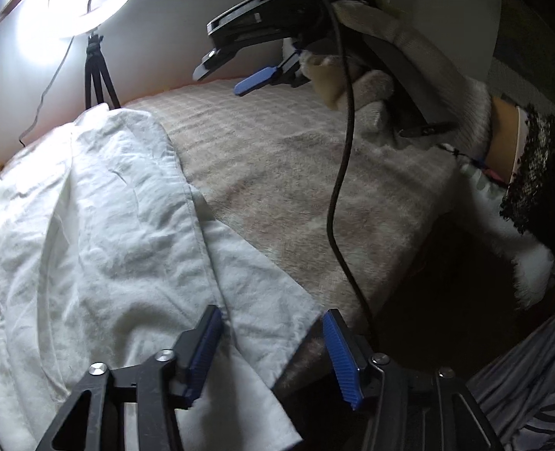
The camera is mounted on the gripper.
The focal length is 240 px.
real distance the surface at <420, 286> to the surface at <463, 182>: 345 millimeters
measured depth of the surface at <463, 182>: 396 millimeters
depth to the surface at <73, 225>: 145 millimeters
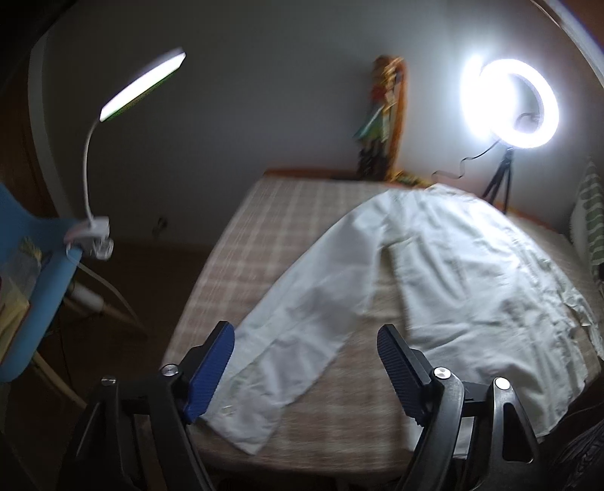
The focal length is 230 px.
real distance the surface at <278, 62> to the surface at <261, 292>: 526 millimeters
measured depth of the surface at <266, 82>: 441 millimeters
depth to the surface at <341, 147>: 548 millimeters
